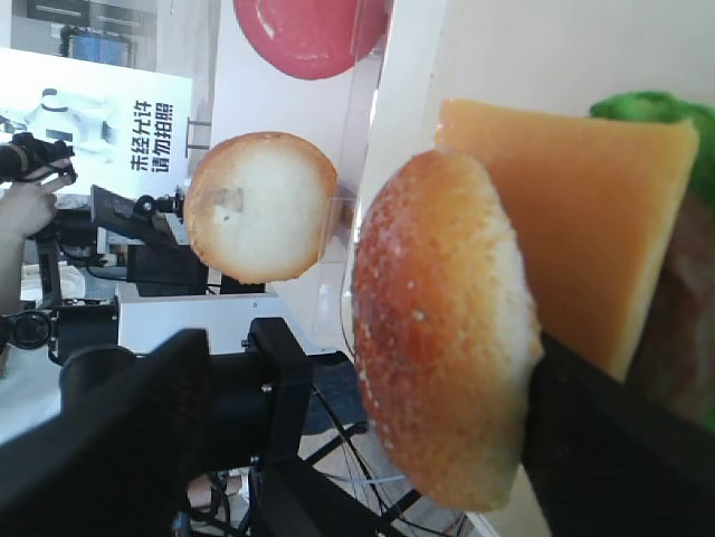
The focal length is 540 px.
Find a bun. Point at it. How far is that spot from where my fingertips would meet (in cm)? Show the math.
Where the fingertips would meet: pixel (358, 363), depth ~ 12.2 cm
Bun: pixel (261, 190), depth ~ 31.7 cm
Forward = object depth - fingertip depth = 31.7 - 12.2 = 19.5 cm
Right of the fingertips ~ -5.7 cm
Down from the fingertips ~ -6.0 cm
Total distance = sqrt(forward**2 + right**2 + down**2) = sqrt(19.5**2 + (-5.7)**2 + (-6.0)**2) = 21.2 cm
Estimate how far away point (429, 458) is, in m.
0.114
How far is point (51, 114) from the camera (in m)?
2.411
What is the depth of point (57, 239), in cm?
141.5
